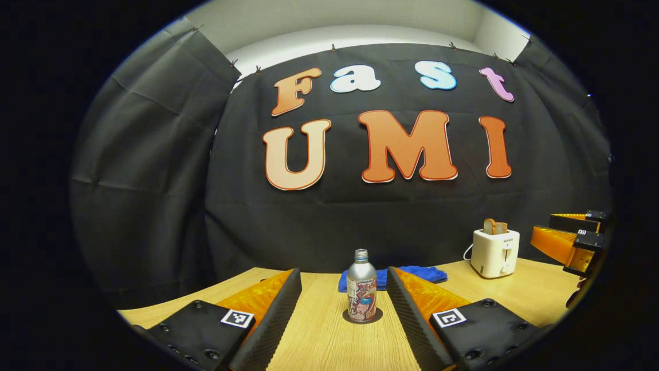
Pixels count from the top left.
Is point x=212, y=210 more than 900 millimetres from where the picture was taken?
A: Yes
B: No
B
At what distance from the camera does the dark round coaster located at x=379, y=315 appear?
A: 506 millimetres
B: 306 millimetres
B
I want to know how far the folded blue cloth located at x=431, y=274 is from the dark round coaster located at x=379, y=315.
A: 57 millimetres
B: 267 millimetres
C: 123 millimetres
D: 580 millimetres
B
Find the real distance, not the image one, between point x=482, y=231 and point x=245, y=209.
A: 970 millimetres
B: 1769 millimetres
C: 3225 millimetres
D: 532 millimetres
A
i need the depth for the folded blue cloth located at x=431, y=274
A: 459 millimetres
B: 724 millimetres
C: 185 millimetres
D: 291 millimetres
A
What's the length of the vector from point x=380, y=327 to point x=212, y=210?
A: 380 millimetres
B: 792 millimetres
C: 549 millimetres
B
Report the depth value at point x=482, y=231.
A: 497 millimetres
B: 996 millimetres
A
